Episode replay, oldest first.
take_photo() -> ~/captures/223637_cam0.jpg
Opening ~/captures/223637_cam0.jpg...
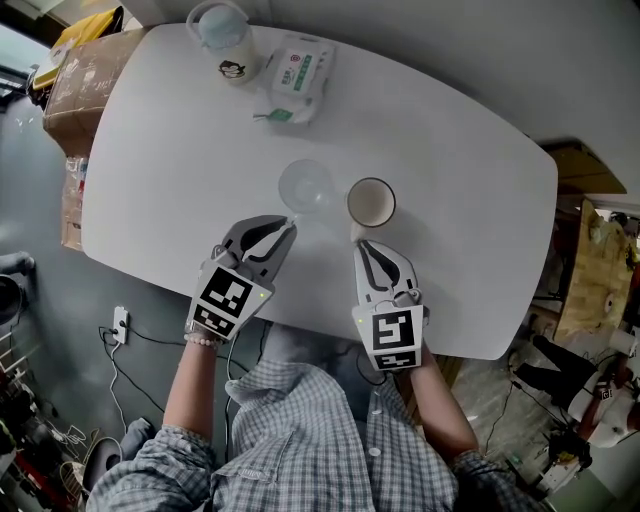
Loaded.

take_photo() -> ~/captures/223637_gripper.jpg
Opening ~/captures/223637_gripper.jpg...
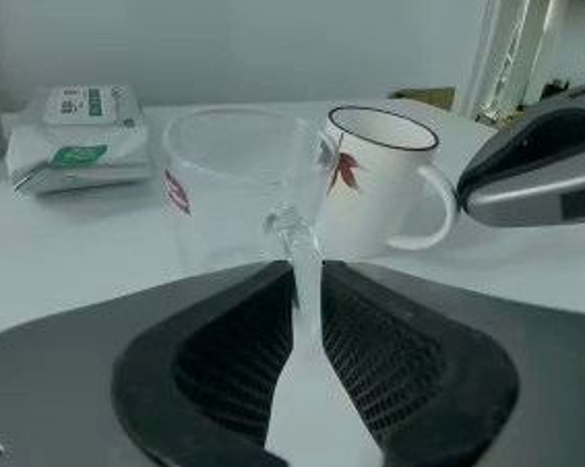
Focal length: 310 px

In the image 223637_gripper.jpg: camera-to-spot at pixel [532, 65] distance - 308.5 cm
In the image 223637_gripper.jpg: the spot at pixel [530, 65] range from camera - 298.8 cm
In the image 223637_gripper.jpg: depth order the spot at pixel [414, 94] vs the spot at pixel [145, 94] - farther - the spot at pixel [414, 94]
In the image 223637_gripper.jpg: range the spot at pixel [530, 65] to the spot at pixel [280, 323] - 466.1 cm
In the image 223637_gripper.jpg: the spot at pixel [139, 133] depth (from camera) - 22.8 cm
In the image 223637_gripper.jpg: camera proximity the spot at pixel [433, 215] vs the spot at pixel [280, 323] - the spot at pixel [280, 323]
